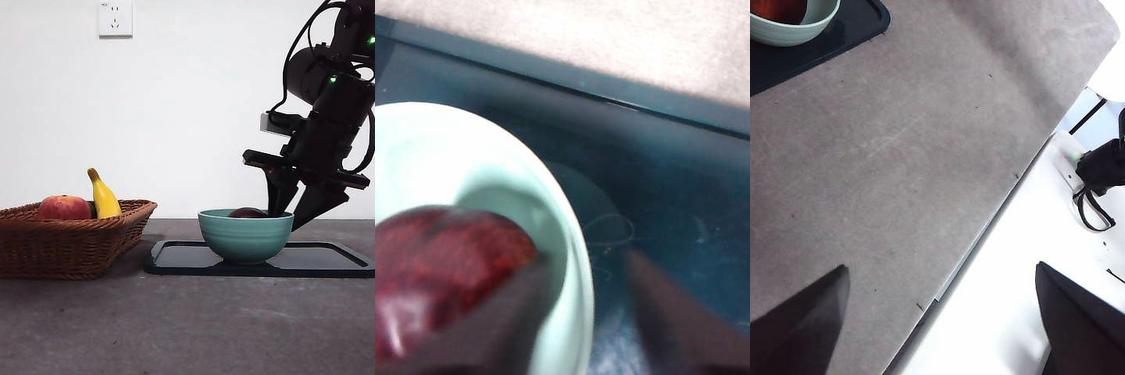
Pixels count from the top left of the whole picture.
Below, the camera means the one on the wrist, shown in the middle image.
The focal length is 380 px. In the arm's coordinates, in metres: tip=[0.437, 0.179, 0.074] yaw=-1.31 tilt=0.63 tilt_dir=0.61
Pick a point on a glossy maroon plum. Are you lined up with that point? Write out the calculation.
Glossy maroon plum: at (430, 283)
Going straight down, the gripper lands at: (590, 262)
Error right in the image: about -0.038 m
Error up in the image: about -0.005 m
Image right, in the arm's axes = (cos(yaw), sin(yaw)) = (cos(-1.31), sin(-1.31)) = (0.258, -0.966)
Image up, in the arm's axes = (-sin(yaw), cos(yaw)) = (0.966, 0.258)
Move = error right * image right + error up * image up = -0.038 * (0.258, -0.966) + (-0.005) * (0.966, 0.258) = (-0.015, 0.035) m
New position = tip + move = (0.437, 0.179) + (-0.015, 0.035) = (0.422, 0.214) m
Distance to move = sqrt((-0.015)^2 + 0.035^2) = 0.038 m
Lined up (within 0.02 m)? 0.038 >= 0.02, so no
